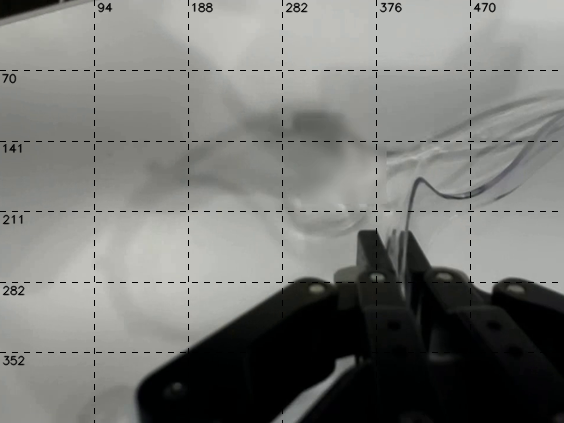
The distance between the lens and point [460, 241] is 0.260 metres.
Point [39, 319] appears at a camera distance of 0.247 metres.
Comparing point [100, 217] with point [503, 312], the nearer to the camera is point [503, 312].
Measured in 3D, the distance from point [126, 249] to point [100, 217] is 0.022 metres.
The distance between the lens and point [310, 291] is 0.118 metres.
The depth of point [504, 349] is 0.088 metres.
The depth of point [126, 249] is 0.239 metres.
